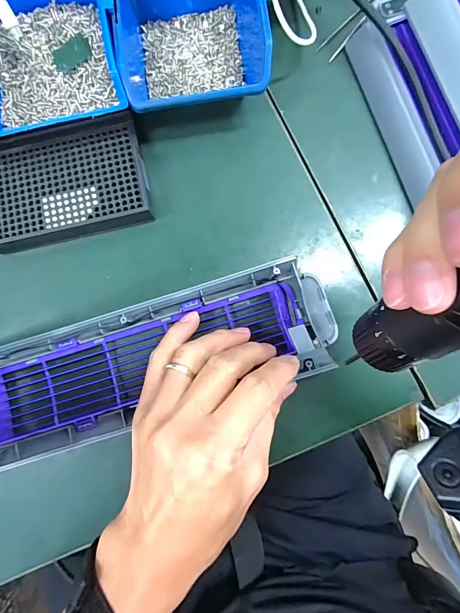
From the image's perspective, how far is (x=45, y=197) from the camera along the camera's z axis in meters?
0.263

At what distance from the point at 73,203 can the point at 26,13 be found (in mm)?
170

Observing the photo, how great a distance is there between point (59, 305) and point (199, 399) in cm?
16.9

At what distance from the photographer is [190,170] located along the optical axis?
283mm

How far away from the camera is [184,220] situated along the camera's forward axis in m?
0.281

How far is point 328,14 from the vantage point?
29.4 cm

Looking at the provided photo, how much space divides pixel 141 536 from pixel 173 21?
1.304 feet

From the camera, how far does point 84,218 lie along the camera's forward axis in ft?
0.866

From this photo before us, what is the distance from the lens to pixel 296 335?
250mm

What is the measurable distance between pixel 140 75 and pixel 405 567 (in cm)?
56.1

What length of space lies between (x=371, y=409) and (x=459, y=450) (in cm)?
11.0

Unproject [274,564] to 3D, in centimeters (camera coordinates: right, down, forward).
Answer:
(4.0, 24.5, 34.7)

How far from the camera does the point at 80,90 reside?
266mm

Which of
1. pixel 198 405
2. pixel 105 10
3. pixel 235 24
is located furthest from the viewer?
pixel 235 24

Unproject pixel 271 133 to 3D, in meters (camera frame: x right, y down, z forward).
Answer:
(0.036, -0.152, 0.285)

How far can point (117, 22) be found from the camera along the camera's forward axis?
0.736 feet

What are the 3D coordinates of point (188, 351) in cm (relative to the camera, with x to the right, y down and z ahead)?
(-2.7, 2.8, 21.5)

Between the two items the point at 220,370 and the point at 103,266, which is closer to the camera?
the point at 220,370

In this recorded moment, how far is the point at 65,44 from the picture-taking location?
25.9cm

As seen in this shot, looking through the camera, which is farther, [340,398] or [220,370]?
[340,398]

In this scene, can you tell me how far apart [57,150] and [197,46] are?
15.2cm

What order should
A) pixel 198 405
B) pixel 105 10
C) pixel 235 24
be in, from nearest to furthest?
pixel 198 405 < pixel 105 10 < pixel 235 24

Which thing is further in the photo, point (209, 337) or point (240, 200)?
point (240, 200)
